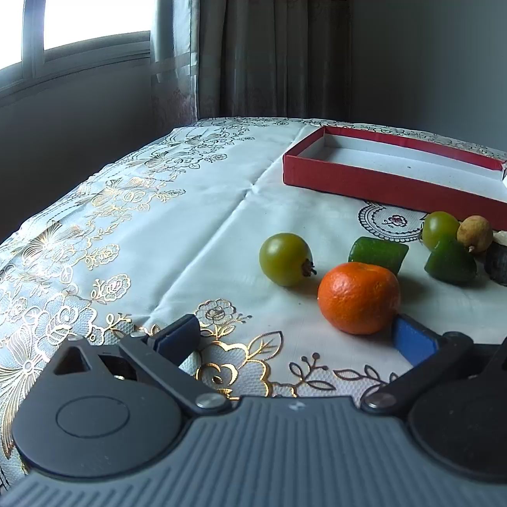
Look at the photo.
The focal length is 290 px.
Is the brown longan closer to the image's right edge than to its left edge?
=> Yes
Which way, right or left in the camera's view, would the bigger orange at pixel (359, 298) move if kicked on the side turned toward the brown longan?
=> Left
